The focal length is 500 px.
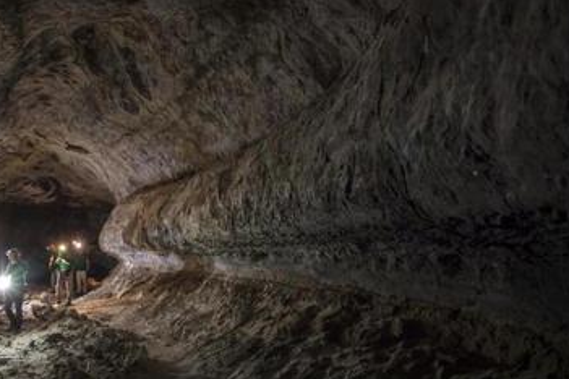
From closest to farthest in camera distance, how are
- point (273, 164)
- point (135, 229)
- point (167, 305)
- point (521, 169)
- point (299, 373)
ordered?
point (521, 169) → point (299, 373) → point (273, 164) → point (167, 305) → point (135, 229)

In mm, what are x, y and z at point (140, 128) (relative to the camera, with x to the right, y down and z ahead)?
(-2205, -921, 7495)

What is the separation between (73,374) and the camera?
441cm

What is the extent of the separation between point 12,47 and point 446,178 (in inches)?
196

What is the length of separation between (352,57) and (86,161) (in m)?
7.99

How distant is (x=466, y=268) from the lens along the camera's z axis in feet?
10.6

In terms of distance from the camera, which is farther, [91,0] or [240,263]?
[240,263]

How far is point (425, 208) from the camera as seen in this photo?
2.97 metres

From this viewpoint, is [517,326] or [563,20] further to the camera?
[517,326]

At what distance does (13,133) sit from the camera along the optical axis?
8786 mm

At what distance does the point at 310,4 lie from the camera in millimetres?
3945

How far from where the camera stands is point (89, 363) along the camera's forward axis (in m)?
4.83

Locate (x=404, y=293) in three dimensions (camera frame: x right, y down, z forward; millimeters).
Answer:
(855, 764, 3702)

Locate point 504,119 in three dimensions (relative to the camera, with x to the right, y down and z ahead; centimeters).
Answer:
(90, -28, 222)

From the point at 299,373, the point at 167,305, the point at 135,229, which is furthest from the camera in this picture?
the point at 135,229

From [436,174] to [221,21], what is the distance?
2846 mm

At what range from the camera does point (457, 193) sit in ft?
8.78

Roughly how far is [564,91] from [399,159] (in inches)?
44.0

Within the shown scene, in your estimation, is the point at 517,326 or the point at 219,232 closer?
the point at 517,326

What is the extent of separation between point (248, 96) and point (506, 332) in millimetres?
3326

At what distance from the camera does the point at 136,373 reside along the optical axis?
4.57m

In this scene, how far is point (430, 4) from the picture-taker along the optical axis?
2.69 meters

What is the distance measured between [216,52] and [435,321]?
130 inches
